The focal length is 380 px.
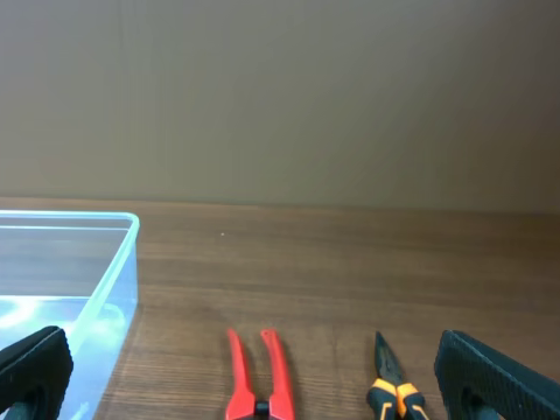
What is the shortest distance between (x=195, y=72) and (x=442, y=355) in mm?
533

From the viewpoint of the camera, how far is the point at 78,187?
620 mm

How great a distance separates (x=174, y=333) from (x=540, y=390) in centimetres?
33.1

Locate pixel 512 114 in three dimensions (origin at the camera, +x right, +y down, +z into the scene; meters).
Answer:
(0.348, -0.143, 0.589)

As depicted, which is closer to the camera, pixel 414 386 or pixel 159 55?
pixel 414 386

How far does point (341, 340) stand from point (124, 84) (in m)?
0.46

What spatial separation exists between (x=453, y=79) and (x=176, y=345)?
1.693 feet

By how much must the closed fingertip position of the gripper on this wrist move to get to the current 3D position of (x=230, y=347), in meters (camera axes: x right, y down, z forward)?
(-0.038, 0.088, 0.243)

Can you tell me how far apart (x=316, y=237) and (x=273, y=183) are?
13.3 centimetres

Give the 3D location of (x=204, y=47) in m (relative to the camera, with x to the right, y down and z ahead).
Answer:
(-0.108, -0.232, 0.530)

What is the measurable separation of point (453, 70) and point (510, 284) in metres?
0.30

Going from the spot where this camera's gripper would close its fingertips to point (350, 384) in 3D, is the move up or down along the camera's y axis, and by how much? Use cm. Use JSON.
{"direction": "down", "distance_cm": 11.0}

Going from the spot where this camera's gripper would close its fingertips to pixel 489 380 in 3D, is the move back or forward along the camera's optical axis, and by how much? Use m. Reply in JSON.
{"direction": "back", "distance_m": 0.017}

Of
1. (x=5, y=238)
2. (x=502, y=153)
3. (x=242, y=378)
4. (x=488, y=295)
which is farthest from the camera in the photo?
(x=502, y=153)

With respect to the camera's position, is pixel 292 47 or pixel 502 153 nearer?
pixel 292 47

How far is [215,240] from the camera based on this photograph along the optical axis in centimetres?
51.6

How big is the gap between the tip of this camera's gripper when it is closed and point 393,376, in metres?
0.26

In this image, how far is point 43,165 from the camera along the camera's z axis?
0.60 meters

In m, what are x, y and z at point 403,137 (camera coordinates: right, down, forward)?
(0.189, -0.113, 0.598)

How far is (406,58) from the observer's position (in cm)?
54.7

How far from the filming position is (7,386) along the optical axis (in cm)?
6.8

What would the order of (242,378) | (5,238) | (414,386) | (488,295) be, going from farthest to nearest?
(488,295) → (5,238) → (414,386) → (242,378)

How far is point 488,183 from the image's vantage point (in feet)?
2.09

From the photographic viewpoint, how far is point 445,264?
19.61 inches

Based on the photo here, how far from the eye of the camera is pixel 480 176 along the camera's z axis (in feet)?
2.07

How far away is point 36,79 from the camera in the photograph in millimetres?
540
